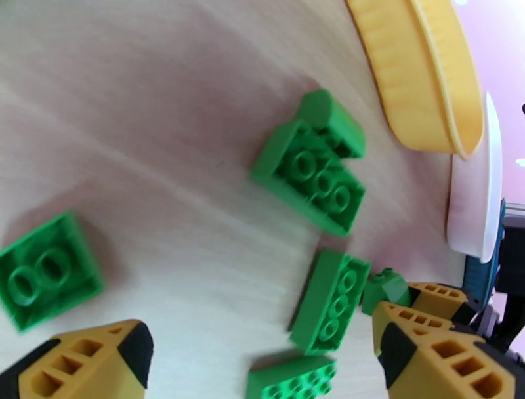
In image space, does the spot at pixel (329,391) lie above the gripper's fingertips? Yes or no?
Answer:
No.
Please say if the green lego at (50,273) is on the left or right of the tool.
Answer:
The green lego at (50,273)? left.
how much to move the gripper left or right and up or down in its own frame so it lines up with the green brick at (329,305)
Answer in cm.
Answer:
Move the gripper 3.7 centimeters to the right and 4.0 centimeters down.
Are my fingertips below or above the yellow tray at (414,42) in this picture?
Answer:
The fingertips appear below the yellow tray at (414,42) in the picture.
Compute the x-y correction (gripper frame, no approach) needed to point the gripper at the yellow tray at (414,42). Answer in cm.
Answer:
To line the gripper up with the yellow tray at (414,42) in its own frame, it should move 9.8 centimeters to the right and 11.8 centimeters up.
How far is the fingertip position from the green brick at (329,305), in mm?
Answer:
Approximately 75 millimeters.
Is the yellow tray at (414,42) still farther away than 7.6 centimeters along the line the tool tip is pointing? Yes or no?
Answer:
Yes
